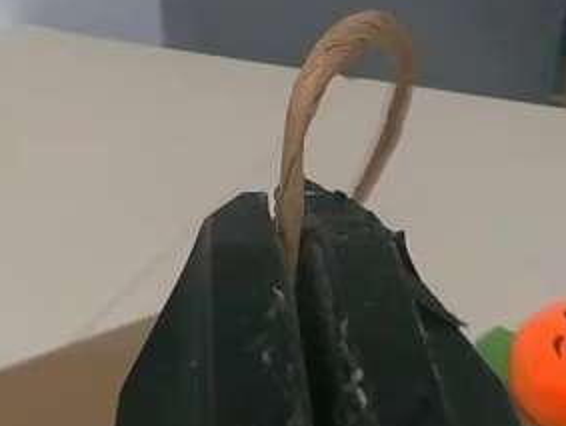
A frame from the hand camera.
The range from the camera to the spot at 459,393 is 0.065 m.
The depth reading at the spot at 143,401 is 0.065 m.
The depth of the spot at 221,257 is 0.074 m.
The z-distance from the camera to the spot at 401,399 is 0.062 m.
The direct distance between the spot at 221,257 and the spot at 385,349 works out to 0.018 m.
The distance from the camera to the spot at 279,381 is 0.061 m.
